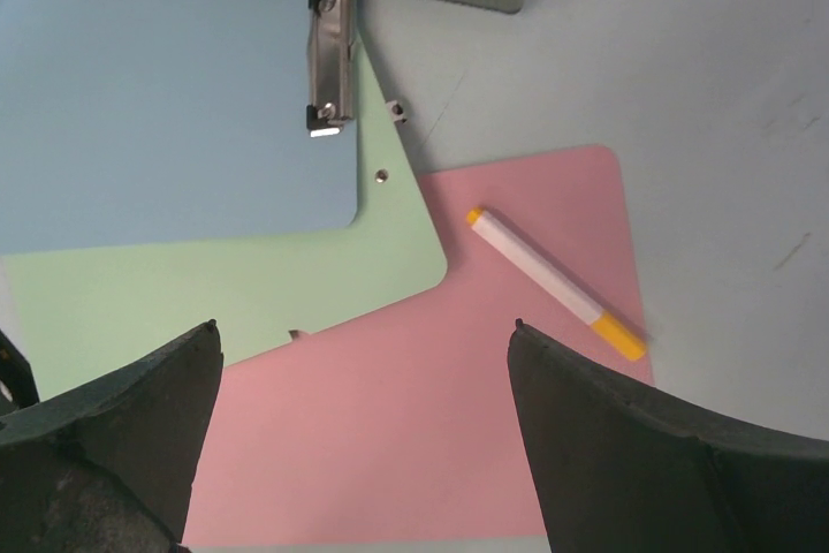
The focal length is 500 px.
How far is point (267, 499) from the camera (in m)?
0.316
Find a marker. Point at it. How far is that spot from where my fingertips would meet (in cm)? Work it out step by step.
Where the fingertips would meet: at (363, 333), depth ~ 14.9 cm
Marker: at (488, 227), depth ~ 28.6 cm
Forward = object depth - fingertip depth = 28.6 - 14.9 = 13.7 cm
Right of the fingertips ~ 7.1 cm
Down from the fingertips ~ -4.5 cm
Total distance = sqrt(forward**2 + right**2 + down**2) = sqrt(13.7**2 + 7.1**2 + (-4.5)**2) = 16.1 cm
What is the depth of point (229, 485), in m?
0.321
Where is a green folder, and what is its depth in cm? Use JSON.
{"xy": [108, 300], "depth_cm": 34.6}
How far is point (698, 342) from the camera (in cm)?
27.1
